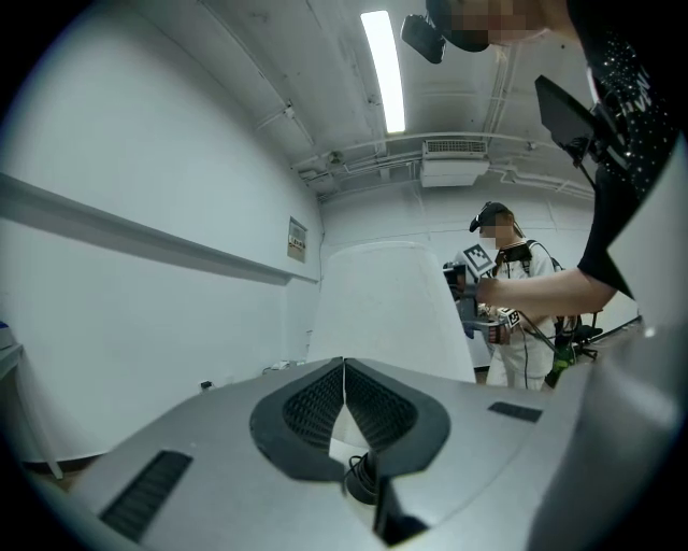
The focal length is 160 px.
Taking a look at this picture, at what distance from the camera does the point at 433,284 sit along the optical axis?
5.54 inches

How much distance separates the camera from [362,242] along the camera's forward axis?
2.58 metres

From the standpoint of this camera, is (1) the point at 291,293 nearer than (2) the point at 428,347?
No

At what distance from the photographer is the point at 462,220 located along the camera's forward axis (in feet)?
6.96

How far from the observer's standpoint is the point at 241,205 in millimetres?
1302

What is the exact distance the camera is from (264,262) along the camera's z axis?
1.58 m

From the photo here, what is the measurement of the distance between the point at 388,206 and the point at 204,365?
3.06 meters

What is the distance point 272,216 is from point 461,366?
2.00 metres

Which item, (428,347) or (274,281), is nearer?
(428,347)

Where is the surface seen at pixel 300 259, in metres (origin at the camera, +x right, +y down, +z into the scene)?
(-0.590, -0.239, 2.225)

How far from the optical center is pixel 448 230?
2.18 m

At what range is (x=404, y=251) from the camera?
0.484 feet

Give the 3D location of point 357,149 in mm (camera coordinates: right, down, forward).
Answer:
(219, -1896, 2039)

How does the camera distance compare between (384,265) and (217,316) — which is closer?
(384,265)

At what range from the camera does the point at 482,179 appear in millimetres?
2049

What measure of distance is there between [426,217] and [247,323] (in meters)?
2.78

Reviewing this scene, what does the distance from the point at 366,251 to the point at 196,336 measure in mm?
1485

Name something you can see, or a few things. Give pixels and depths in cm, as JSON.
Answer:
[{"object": "shade", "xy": [387, 312], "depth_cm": 12.7}]
